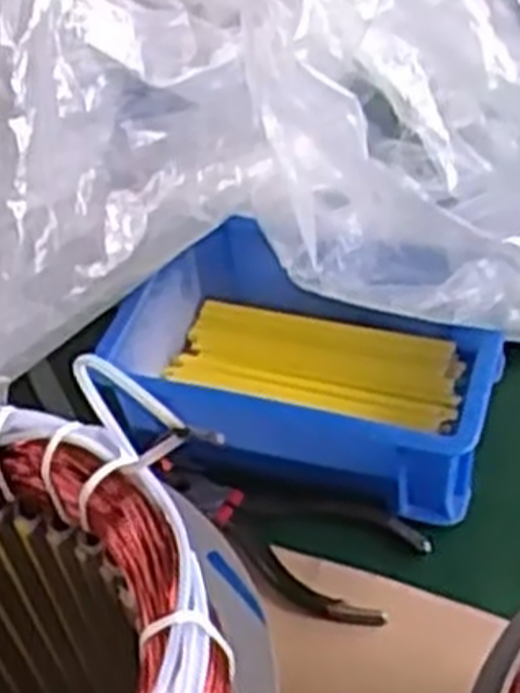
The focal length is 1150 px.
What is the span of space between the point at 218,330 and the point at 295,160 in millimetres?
102

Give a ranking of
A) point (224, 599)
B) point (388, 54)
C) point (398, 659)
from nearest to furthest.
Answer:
point (224, 599)
point (398, 659)
point (388, 54)

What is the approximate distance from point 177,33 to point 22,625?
0.231 metres

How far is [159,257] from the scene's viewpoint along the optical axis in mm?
450

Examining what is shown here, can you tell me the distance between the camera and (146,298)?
461 millimetres

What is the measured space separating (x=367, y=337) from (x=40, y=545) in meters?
0.228

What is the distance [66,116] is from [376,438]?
0.155 m

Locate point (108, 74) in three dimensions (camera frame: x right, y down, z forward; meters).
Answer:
(-0.053, -0.095, 0.413)

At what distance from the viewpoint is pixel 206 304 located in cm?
50.7

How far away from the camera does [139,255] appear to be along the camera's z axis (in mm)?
436

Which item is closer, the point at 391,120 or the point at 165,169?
the point at 165,169

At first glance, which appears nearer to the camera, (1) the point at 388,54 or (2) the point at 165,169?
(2) the point at 165,169

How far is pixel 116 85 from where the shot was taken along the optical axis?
417mm

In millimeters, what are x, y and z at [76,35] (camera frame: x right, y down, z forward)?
(-62, -105, 402)

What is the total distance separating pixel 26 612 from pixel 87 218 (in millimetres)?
148

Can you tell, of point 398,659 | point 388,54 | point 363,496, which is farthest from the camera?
point 388,54

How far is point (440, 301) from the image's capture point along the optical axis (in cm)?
40.2

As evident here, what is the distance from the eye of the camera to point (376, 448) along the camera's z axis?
410 mm

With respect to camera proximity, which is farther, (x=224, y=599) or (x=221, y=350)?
(x=221, y=350)

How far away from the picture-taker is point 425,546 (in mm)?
429

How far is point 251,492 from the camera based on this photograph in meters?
0.445

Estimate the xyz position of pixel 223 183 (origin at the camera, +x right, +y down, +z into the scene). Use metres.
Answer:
(-0.014, -0.064, 0.458)

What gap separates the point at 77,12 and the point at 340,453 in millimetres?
179
